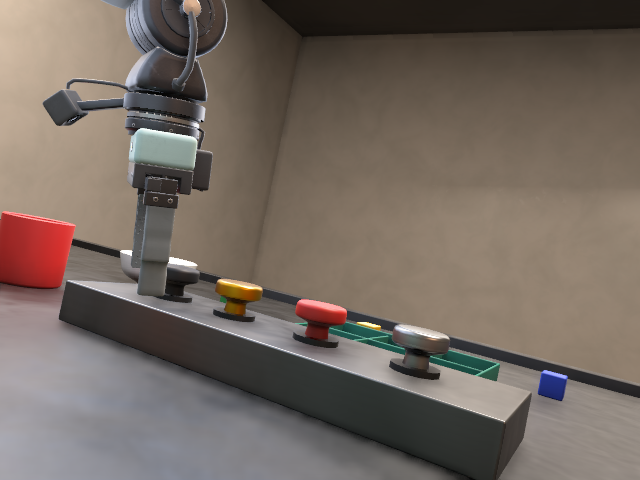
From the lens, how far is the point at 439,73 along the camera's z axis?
449.2 cm

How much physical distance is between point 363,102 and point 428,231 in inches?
53.20

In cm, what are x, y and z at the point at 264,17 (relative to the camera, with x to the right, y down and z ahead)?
(-49.0, -196.5, 466.8)

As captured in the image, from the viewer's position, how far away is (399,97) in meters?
4.642

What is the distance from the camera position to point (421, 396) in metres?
0.341

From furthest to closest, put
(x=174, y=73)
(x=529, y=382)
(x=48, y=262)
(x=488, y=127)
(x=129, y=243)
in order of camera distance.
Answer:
(x=488, y=127), (x=129, y=243), (x=529, y=382), (x=48, y=262), (x=174, y=73)

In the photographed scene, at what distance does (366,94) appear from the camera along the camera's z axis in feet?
15.748

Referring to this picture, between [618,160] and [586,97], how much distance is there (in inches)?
21.05

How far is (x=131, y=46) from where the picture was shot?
3.533 meters

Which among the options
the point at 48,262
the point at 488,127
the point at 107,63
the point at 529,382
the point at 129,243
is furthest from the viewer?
the point at 488,127

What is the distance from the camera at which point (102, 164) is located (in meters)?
3.492

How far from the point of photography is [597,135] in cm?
386.1

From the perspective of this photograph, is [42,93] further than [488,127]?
No

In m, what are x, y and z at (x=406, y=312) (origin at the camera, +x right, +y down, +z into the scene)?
(0.718, 0.602, 4.389)

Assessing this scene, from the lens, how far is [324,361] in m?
0.381

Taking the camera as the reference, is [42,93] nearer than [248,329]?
No

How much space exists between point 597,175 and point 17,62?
150.67 inches

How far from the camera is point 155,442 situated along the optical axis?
28.2 cm

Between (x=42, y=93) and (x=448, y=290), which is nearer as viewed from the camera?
(x=42, y=93)

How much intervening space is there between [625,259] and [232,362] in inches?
155.31

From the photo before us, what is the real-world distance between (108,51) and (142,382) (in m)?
3.509

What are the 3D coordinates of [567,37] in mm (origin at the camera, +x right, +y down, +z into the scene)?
(1891, -1547, 4037)

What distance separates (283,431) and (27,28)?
10.867 feet
